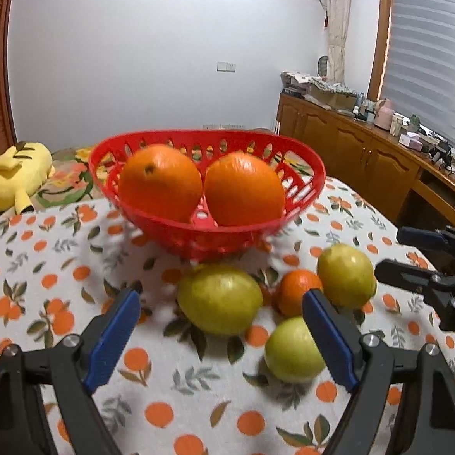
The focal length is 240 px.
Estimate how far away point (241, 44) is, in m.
1.650
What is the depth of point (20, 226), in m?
0.258
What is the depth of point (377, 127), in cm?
141.3
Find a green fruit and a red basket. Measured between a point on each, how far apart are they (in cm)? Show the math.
Green fruit: at (221, 299), depth ≈ 16.1 cm
Red basket: at (200, 239), depth ≈ 17.5 cm
Offset across the image ≈ 4.4 cm
Depth offset = 17.5 − 16.1 = 1.4 cm
Straight-line distance = √(offset across the image² + depth offset²) = √(4.4² + 1.4²) = 4.6 cm
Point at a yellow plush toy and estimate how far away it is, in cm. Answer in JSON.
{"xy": [21, 180], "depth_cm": 61.0}
